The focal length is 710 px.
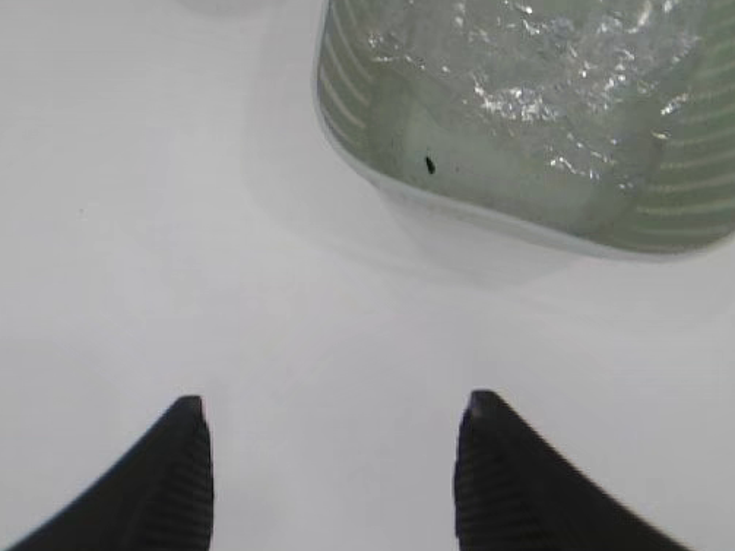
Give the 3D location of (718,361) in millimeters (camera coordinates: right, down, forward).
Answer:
(147, 36, 310)

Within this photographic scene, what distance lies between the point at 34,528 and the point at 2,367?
2.85 inches

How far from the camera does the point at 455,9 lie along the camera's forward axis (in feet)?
1.00

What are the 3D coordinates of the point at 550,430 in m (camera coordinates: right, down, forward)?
(0.078, 0.066, 0.312)

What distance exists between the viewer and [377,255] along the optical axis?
1.041ft

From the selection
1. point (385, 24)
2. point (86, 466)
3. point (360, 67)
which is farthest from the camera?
point (86, 466)

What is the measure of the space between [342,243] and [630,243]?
11.8cm

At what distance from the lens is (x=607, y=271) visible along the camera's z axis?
1.030 feet

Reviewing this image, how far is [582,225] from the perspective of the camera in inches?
11.94

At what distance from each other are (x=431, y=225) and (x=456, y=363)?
0.200 ft

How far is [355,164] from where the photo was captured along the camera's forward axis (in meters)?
0.23

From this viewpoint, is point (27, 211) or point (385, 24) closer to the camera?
point (385, 24)

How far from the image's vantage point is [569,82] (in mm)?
306

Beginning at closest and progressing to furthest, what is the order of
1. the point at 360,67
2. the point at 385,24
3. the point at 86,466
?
1. the point at 360,67
2. the point at 385,24
3. the point at 86,466

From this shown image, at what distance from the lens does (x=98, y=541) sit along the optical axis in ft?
0.25

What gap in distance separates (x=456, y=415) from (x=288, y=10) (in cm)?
19.6

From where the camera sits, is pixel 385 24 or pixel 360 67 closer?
pixel 360 67

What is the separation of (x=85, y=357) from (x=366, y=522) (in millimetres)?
144

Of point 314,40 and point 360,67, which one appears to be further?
point 314,40

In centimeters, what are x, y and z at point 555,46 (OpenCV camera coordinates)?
(8.0, -9.7, 30.8)

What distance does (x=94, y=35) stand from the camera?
32.6cm

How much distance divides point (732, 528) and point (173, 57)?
315mm

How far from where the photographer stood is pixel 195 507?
10.4 centimetres
